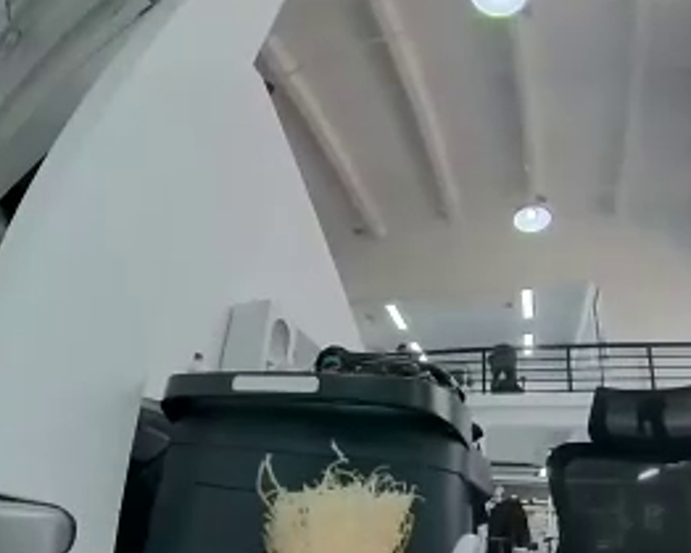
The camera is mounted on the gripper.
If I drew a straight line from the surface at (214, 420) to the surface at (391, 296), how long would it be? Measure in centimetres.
569.8

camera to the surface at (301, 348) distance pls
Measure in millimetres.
2386

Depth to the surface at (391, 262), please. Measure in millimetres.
6310

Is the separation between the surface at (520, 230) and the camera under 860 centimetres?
Yes.

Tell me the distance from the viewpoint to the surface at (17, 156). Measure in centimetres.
187.8

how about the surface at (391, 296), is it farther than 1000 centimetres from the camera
No.

